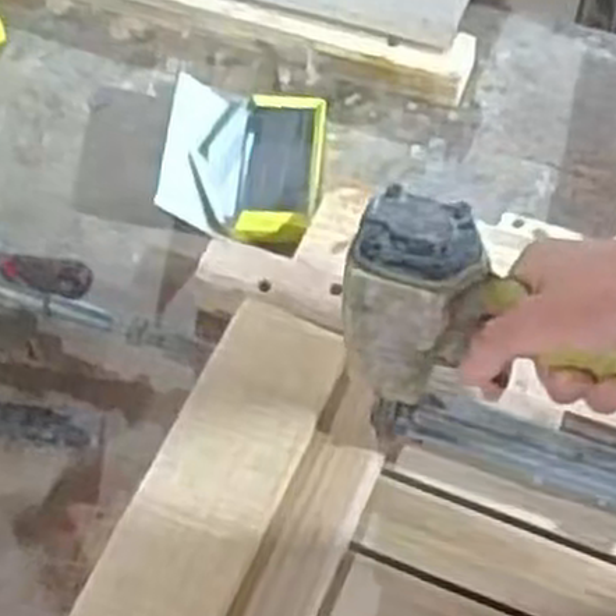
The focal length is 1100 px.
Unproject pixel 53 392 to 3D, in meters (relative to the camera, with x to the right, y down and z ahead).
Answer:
(-0.170, 0.056, 0.732)

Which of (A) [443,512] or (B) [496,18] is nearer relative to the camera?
(A) [443,512]

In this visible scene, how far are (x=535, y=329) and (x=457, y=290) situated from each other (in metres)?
0.042

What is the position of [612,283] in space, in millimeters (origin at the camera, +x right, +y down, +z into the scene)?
(136, -11, 497)

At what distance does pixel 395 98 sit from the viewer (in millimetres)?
860

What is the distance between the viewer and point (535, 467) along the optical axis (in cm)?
61.9

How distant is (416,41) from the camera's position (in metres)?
0.850

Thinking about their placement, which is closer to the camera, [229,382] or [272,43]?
[229,382]

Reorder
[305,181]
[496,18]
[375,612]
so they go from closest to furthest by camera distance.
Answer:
[375,612] → [305,181] → [496,18]

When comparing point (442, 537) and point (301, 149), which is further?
point (301, 149)

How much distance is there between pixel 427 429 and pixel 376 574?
89 mm

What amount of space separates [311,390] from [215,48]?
0.350 m

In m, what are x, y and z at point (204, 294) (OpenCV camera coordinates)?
(-0.070, -0.009, 0.741)

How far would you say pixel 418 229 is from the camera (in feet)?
1.770

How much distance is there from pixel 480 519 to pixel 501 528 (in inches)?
0.52

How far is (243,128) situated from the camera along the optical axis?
833mm

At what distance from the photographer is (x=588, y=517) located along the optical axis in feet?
2.120

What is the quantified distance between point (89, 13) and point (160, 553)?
49.4 centimetres

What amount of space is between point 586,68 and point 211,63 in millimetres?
296

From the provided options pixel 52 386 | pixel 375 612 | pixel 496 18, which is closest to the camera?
pixel 375 612

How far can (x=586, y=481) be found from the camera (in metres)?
0.611

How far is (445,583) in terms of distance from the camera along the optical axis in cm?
63.3

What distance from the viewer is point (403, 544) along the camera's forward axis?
0.644m
